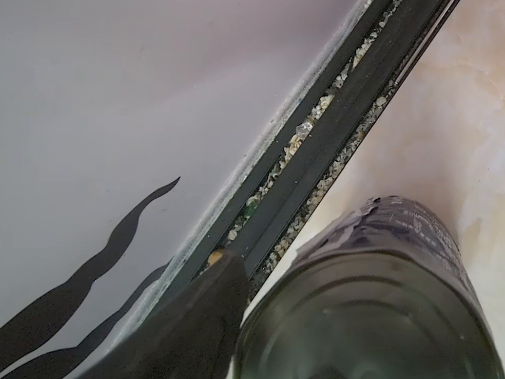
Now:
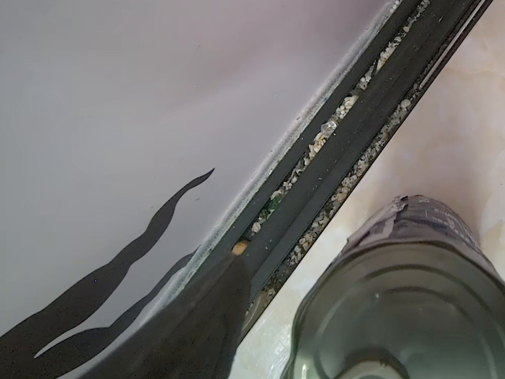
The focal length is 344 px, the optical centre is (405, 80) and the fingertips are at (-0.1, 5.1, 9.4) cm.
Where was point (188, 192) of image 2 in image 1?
[151, 204]
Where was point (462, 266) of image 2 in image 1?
[419, 275]
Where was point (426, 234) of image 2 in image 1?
[382, 242]
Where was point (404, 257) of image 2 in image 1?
[356, 268]
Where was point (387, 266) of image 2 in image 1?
[338, 279]
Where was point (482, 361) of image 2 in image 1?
[440, 378]
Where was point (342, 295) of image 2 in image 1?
[290, 311]
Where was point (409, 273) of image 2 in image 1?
[362, 285]
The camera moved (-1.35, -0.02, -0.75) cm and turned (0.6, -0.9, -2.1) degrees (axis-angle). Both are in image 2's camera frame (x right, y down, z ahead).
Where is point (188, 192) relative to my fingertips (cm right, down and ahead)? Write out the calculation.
Same point in image 1: (151, 204)
Lens distortion: small
With the camera's turn undone = (151, 204) rotated by (-0.6, 0.9, 2.1) degrees = (154, 197)
Disparity in x = 154 - 188 = -34 px
Pixels from centre = 154 - 405 = -251 px
Depth = (focal length * move right - pixels from centre * move ahead) / disparity = (344 * (-1.35) - (-251) * (-0.75)) / (-34) = (-464.4 - 188.25) / (-34) = -652.65 / (-34) = 19.2 cm
Right of the camera: about -12.2 cm
Down from the camera: about 5.9 cm
Offset = (right, down, depth) - fingertips = (-12.2, 5.9, 19.2) - (-0.1, 5.1, 9.4) = (-12.1, 0.8, 9.8) cm
Would the fingertips close on that exact spot? no
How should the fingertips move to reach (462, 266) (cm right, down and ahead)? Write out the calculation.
Same point in image 1: (419, 275)
Lens distortion: small
With the camera's turn undone = (419, 275) rotated by (-0.6, 0.9, 2.1) degrees = (417, 280)
Disparity in x = 417 - 462 = -45 px
Pixels from centre = 417 - 405 = 12 px
Depth = (focal length * move right - pixels from centre * move ahead) / disparity = (344 * (-1.35) - 12 * (-0.75)) / (-45) = (-464.4 - (-9)) / (-45) = -455.4 / (-45) = 10.1 cm
Right of the camera: about 1.7 cm
Down from the camera: about 5.1 cm
Offset = (right, down, depth) - fingertips = (1.7, 5.1, 10.1) - (-0.1, 5.1, 9.4) = (1.8, 0.0, 0.7) cm
Would the fingertips close on that exact spot? maybe
